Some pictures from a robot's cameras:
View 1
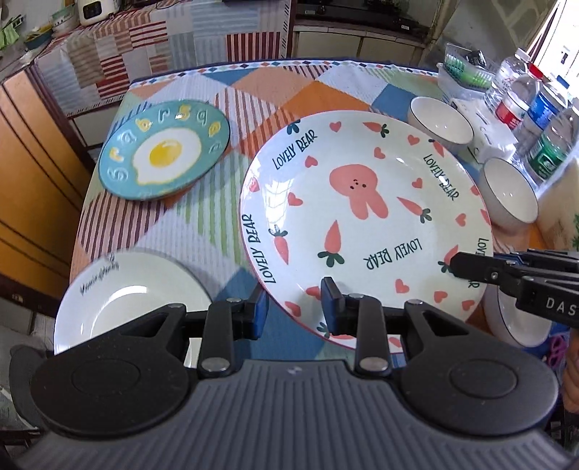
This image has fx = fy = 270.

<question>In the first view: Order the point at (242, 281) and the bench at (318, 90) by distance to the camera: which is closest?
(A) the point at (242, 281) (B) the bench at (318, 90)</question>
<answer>A</answer>
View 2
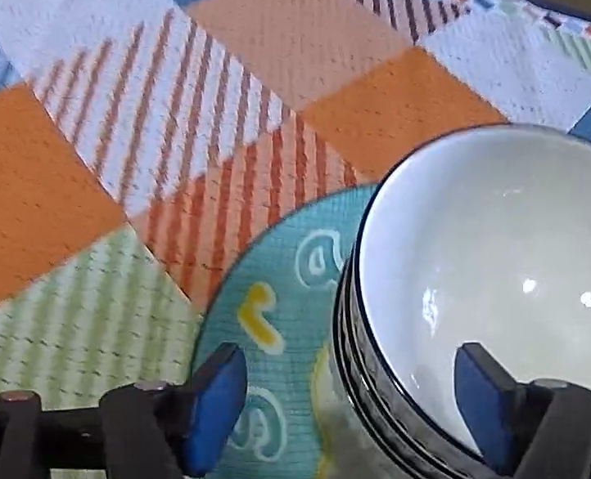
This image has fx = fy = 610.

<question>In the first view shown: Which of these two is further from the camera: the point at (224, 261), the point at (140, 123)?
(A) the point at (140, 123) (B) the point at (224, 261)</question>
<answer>A</answer>
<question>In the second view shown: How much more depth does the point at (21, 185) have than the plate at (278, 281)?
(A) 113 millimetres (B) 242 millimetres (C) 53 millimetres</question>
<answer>C</answer>
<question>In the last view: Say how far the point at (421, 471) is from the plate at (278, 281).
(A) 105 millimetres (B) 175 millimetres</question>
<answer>A</answer>
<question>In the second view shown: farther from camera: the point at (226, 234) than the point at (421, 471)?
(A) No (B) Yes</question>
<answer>B</answer>
